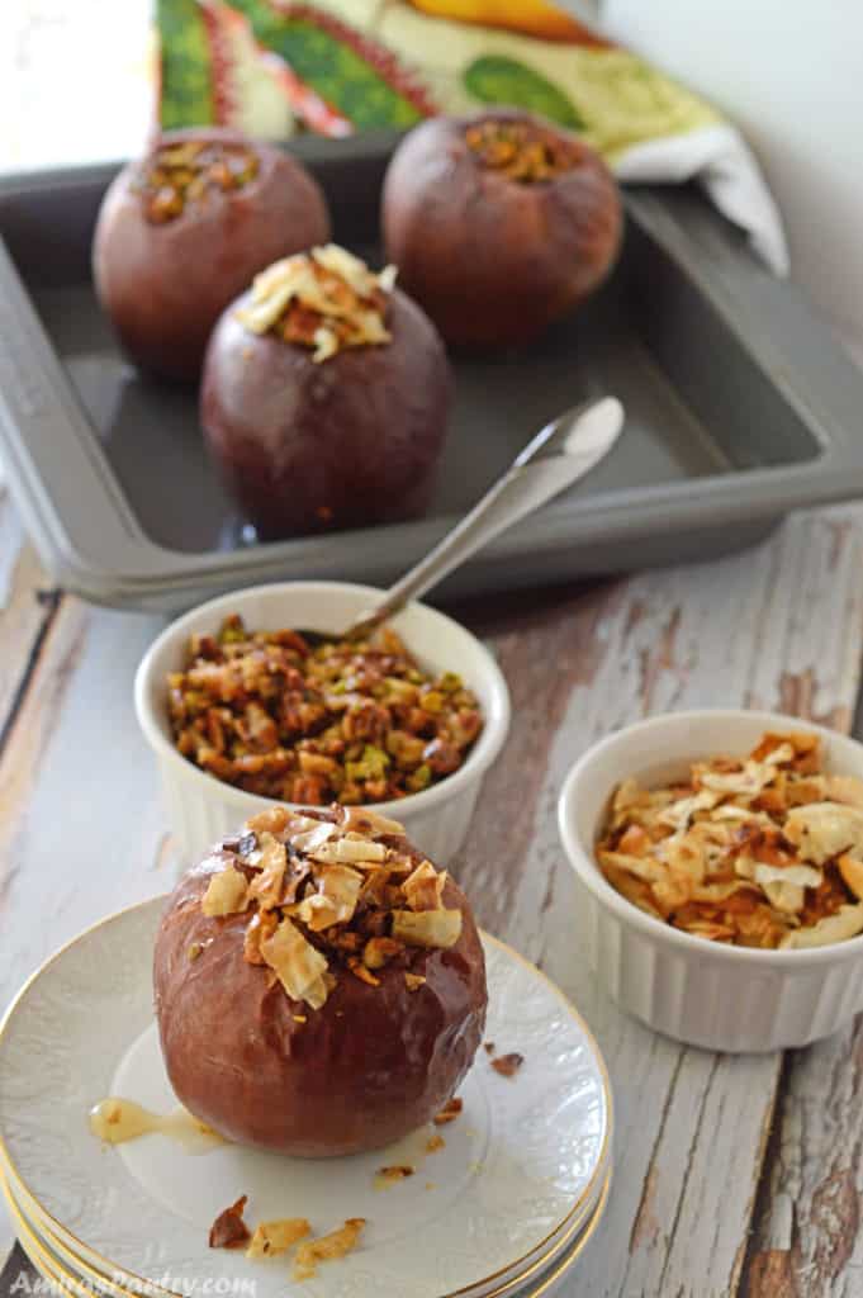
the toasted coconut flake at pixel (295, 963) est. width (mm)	10
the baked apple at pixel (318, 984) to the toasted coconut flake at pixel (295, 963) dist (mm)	6
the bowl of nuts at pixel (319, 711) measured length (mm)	90
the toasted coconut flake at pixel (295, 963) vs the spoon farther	spoon
